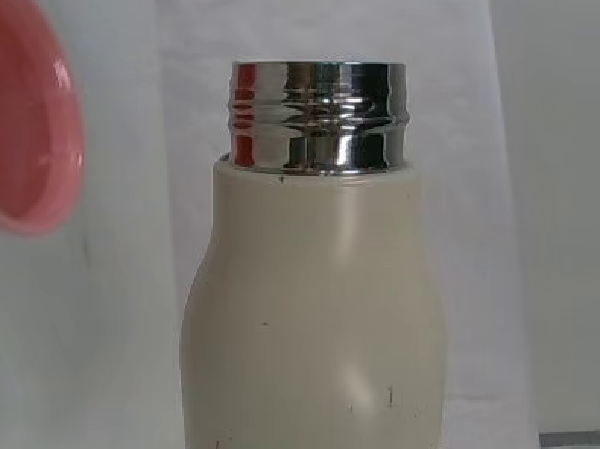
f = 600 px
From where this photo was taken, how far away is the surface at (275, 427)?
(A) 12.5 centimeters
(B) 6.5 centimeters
(A) 12.5 centimeters
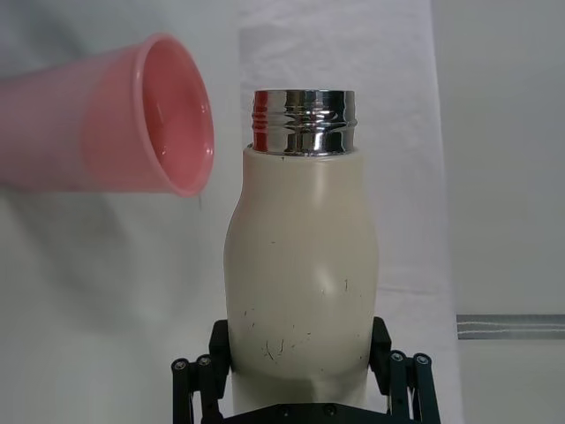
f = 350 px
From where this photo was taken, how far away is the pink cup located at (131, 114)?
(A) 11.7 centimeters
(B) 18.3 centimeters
(A) 11.7 centimeters
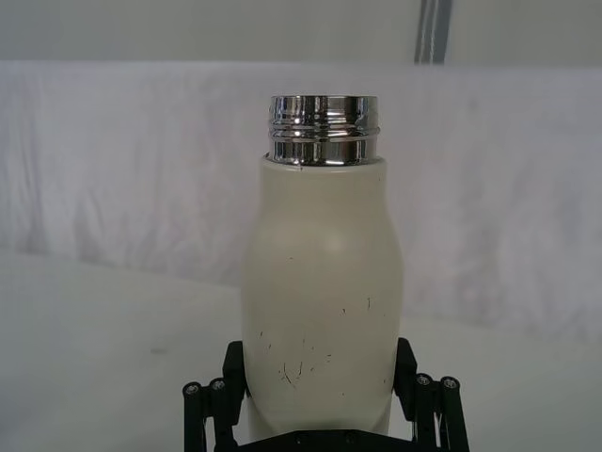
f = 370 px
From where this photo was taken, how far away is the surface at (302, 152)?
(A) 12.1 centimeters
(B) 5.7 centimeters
(A) 12.1 centimeters
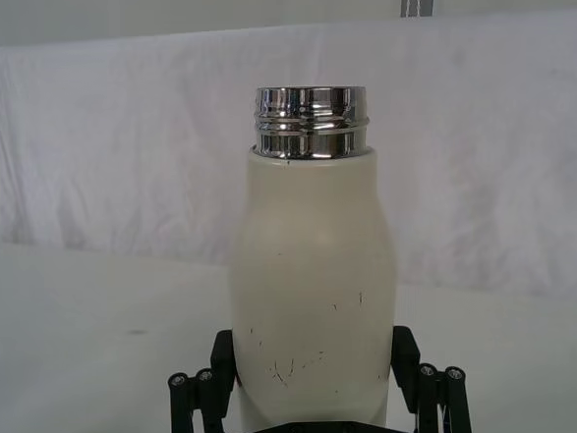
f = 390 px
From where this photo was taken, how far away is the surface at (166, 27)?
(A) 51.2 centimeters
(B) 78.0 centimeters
(B) 78.0 centimeters
